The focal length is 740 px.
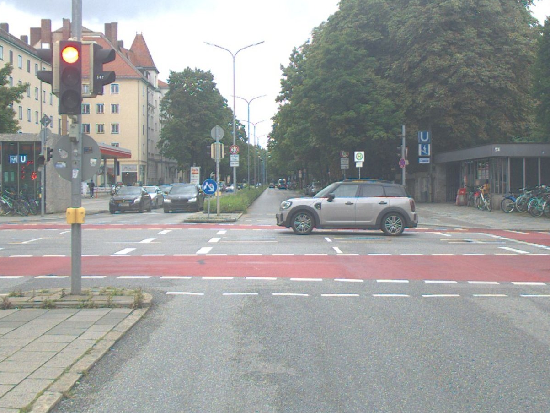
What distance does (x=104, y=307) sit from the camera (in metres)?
8.83

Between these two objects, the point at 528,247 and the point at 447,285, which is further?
the point at 528,247

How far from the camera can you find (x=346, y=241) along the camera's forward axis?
1934 centimetres

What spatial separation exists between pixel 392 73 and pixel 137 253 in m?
35.0

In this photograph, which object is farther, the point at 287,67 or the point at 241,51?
the point at 287,67

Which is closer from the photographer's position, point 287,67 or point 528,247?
point 528,247

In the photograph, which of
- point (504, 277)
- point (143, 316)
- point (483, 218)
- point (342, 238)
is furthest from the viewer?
point (483, 218)

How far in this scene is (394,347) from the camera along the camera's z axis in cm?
694

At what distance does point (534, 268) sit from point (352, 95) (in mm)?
34931

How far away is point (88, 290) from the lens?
9723 mm

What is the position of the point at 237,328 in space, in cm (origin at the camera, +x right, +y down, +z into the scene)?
(-39, 122, 783)

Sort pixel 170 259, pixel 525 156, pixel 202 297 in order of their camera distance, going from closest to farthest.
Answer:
pixel 202 297 → pixel 170 259 → pixel 525 156

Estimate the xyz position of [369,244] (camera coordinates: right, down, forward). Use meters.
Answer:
(2.36, 0.91, 18.46)

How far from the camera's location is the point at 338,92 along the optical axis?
45.7m

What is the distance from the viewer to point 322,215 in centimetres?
2179

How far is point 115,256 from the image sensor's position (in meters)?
15.9

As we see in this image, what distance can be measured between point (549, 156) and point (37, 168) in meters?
25.1

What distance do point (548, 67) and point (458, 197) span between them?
27.0 ft

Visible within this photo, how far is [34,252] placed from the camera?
16754 mm

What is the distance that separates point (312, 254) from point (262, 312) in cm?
707

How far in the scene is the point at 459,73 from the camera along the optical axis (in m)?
44.5

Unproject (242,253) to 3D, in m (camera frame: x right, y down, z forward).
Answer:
(-0.69, 0.98, 16.07)

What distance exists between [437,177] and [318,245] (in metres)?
30.5
